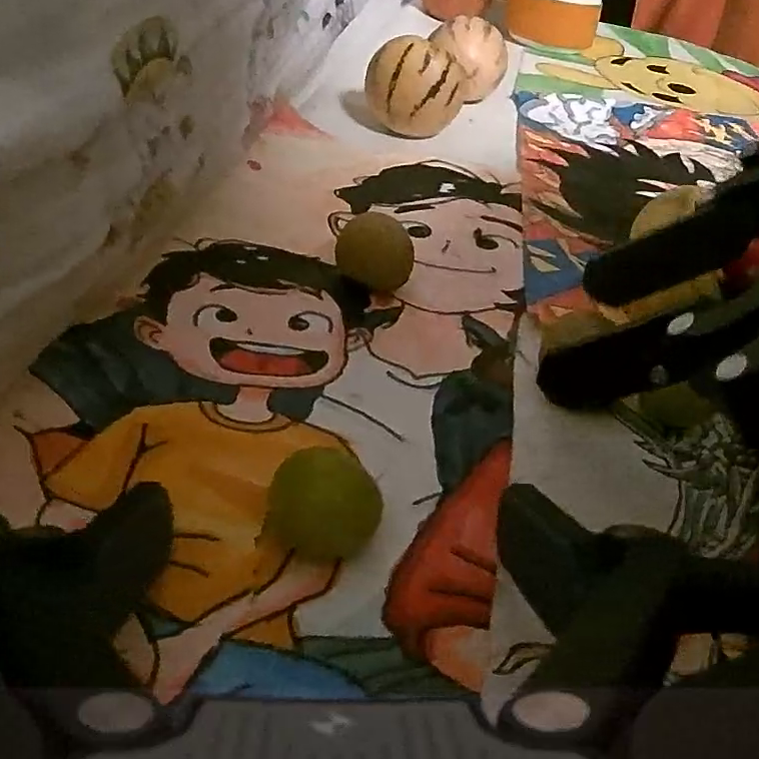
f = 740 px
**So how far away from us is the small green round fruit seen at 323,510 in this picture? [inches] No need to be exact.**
6

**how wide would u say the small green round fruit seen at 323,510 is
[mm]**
26

